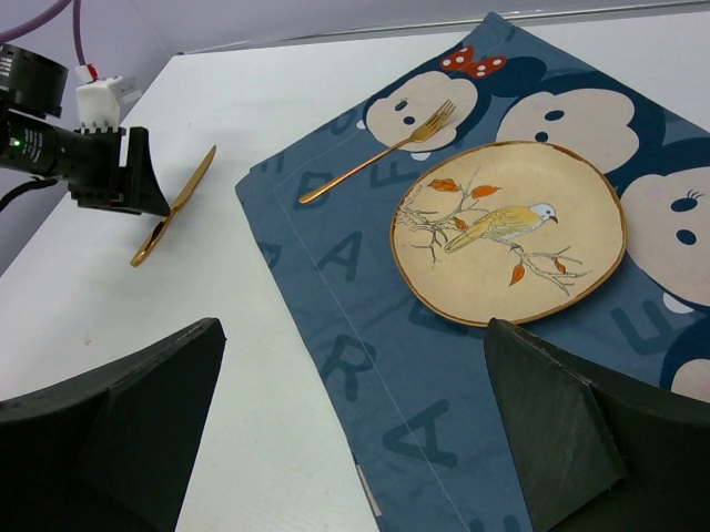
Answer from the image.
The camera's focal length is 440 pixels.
how wide the plate at pixel (x=508, y=232) is?
Options: 13.5 inches | 7.6 inches
7.6 inches
i need the depth for the gold fork at pixel (x=433, y=126)
Options: 7.9 inches | 12.7 inches | 32.4 inches | 20.3 inches
20.3 inches
From this vantage point, how far off is the plate at pixel (x=508, y=232)?
Options: 15.8 inches | 23.8 inches
15.8 inches
